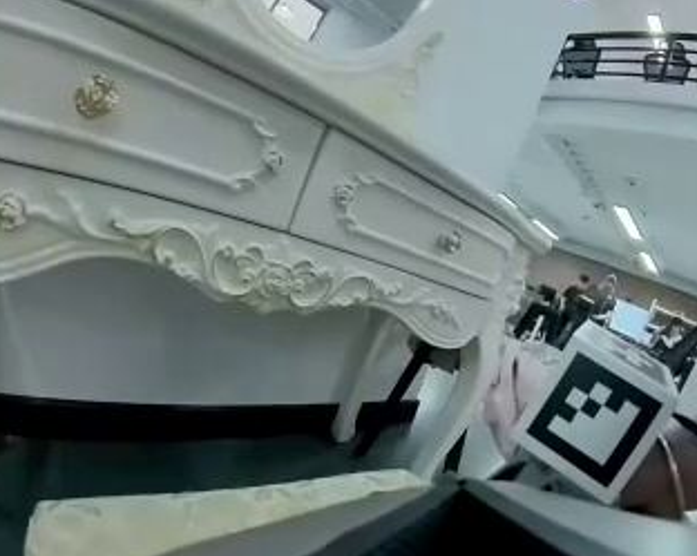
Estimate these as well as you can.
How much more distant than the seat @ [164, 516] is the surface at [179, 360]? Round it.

The surface at [179, 360] is farther by 59 cm.

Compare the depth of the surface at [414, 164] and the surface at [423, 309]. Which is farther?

My answer is the surface at [423, 309].

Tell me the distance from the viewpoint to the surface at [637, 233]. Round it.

372 cm from the camera.

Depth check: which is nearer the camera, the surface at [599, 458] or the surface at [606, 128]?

That would be the surface at [599, 458].

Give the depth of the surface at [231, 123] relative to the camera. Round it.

30 cm, roughly.

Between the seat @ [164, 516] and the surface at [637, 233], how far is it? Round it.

My estimate is 557 cm.

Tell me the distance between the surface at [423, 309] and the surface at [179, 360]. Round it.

The distance is about 60 cm.

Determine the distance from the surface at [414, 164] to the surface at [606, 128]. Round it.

About 303 cm apart.

